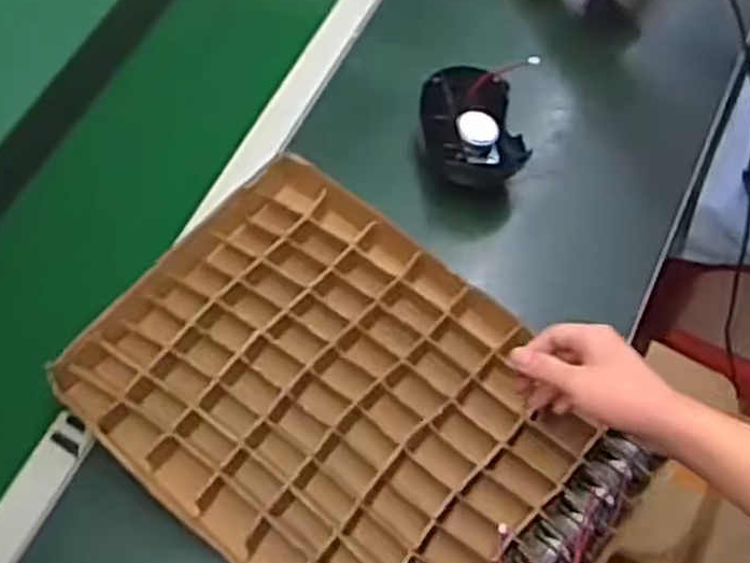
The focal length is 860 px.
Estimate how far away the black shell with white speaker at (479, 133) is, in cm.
87.0
